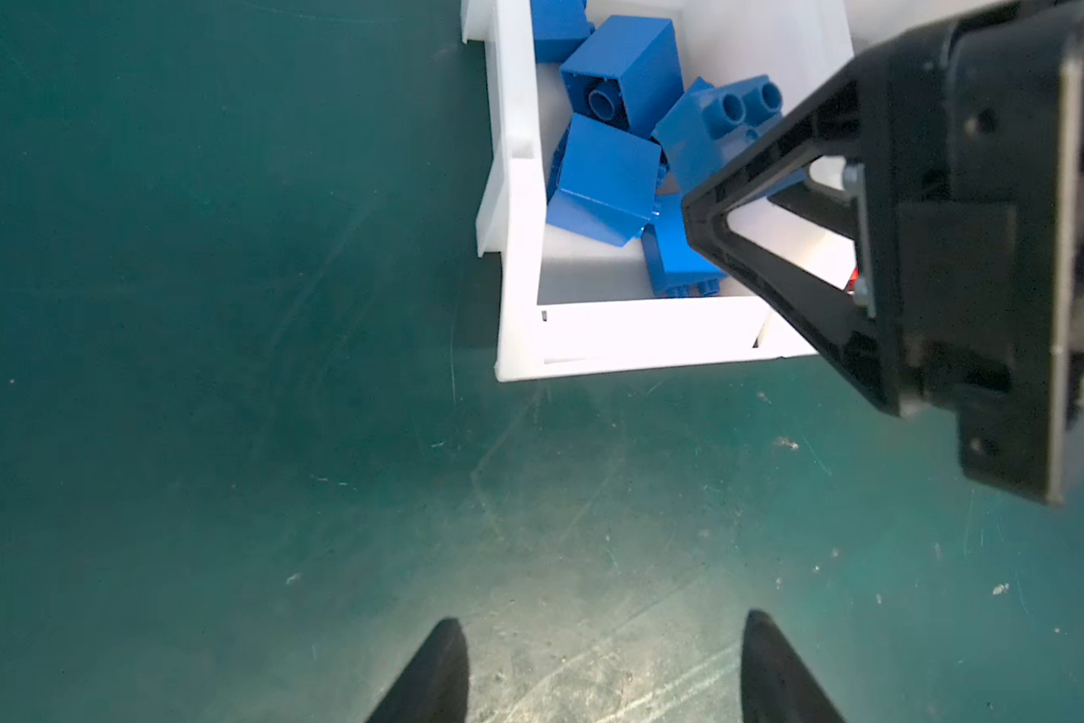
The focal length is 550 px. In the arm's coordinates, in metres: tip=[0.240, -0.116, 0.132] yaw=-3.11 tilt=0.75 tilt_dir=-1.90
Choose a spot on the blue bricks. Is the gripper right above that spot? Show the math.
Blue bricks: pixel (617, 119)
Going straight down, the gripper lands at: (495, 519)
Gap right in the picture ≈ 0.042 m
Gap up in the picture ≈ 0.148 m
Picture right, in the arm's axes = (cos(yaw), sin(yaw)) = (cos(-3.11), sin(-3.11)) = (-1.000, -0.032)
Picture up, in the arm's axes = (-sin(yaw), cos(yaw)) = (0.032, -1.000)
Move = gap right × picture right + gap up × picture up = 0.042 × (-1.000, -0.032) + 0.148 × (0.032, -1.000) = (-0.037, -0.149) m
Goal = tip + move = (0.240, -0.116) + (-0.037, -0.149) = (0.203, -0.265) m
Length of the move = √((-0.037)² + (-0.149)²) = 0.154 m
Lined up (within 0.02 m)? 0.154 ≥ 0.02, so no
